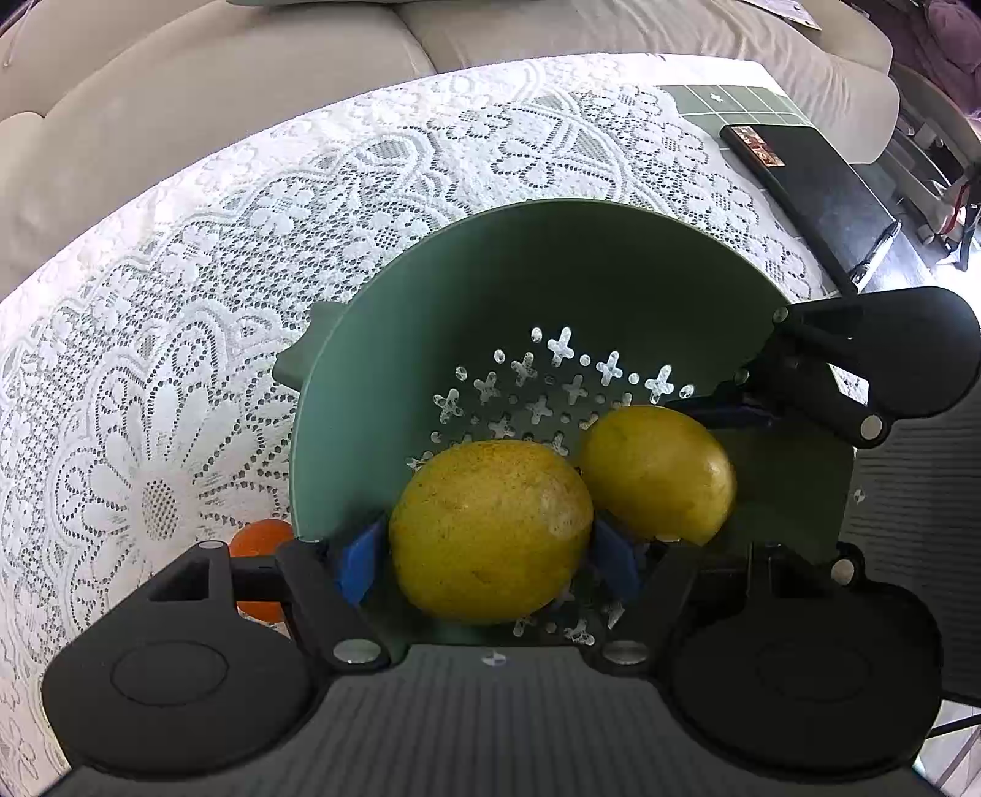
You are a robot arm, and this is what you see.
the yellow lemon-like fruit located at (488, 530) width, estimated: 0.06 m
